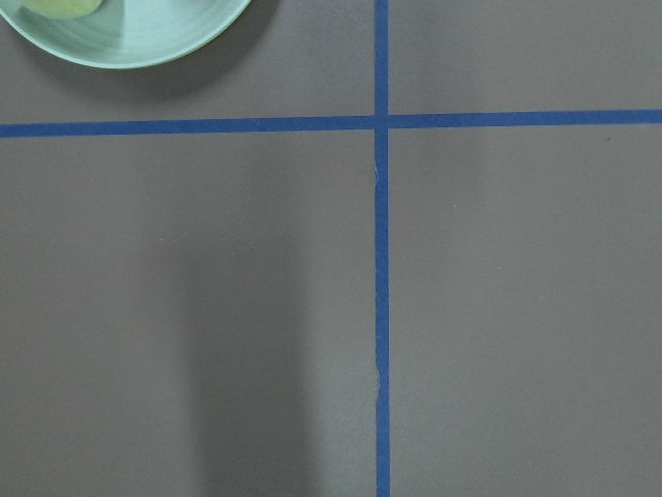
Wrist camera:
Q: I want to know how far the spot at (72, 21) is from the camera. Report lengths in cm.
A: It's 35.2 cm away.
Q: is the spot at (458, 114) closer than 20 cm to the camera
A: No.
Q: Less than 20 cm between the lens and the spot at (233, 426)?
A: No.
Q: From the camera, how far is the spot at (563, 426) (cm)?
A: Roughly 35.6 cm from the viewpoint.
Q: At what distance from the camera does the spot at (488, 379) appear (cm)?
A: 35.8 cm, roughly.
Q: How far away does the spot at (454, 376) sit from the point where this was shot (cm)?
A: About 35.9 cm.
